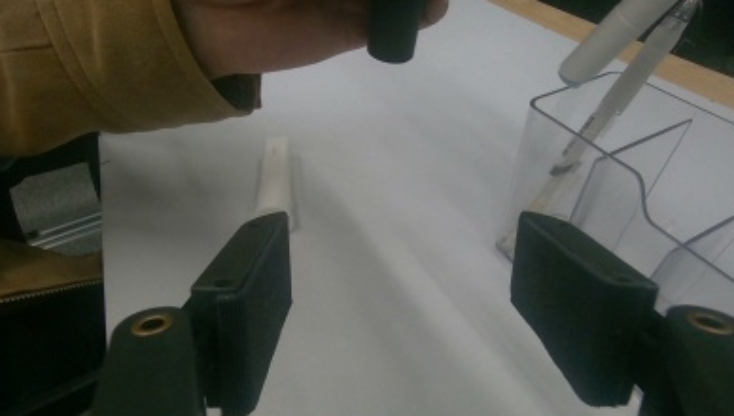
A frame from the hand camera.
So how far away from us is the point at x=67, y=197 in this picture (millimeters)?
1270 mm.
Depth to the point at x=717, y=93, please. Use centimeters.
41.4 cm.
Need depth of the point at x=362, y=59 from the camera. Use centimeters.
46.2 cm.
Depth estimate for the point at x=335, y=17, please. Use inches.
8.3 in.
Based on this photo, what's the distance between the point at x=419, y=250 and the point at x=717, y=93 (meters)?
0.376 m.
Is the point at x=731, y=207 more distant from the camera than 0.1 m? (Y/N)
Y.
